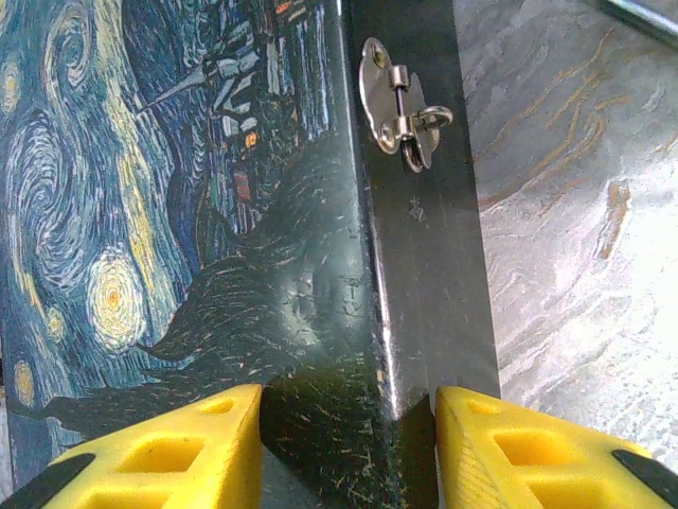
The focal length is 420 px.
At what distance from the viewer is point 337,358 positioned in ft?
0.239

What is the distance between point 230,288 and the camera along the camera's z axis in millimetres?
87

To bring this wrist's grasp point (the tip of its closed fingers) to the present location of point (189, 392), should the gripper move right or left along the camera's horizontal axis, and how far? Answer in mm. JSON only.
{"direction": "left", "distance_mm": 37}

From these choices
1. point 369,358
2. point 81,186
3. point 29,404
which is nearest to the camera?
point 369,358

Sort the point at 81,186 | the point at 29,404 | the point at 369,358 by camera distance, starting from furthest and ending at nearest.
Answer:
the point at 29,404
the point at 81,186
the point at 369,358

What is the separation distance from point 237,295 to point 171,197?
30mm

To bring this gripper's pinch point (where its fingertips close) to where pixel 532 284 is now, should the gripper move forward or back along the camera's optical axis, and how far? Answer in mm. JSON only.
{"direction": "forward", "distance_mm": 46}

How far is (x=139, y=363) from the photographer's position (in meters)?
0.107

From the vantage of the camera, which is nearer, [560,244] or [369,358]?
[369,358]

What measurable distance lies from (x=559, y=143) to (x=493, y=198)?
0.027 meters

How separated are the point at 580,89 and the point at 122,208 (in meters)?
0.140

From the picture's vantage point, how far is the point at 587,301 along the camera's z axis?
0.130 m

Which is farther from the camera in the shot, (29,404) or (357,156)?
(29,404)

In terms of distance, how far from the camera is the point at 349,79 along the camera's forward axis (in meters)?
0.072

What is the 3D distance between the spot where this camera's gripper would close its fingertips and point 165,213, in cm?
6.3

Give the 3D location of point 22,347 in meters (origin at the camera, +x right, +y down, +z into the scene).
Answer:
(-0.113, 0.032, 0.144)

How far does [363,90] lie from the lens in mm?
73

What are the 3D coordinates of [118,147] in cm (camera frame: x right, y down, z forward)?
(-5.9, -2.8, 10.8)

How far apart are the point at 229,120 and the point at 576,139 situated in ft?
0.352

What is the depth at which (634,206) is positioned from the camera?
0.123m

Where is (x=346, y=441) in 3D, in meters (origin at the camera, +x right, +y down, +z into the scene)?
(0.000, 0.033, 0.073)

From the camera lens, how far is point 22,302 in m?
0.142

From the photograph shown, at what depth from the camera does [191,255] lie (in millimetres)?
94

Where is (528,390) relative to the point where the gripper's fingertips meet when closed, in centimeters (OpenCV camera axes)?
(6.1, 1.1, 4.8)

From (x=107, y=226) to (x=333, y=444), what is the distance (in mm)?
84

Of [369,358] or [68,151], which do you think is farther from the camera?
[68,151]

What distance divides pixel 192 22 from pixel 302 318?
71mm
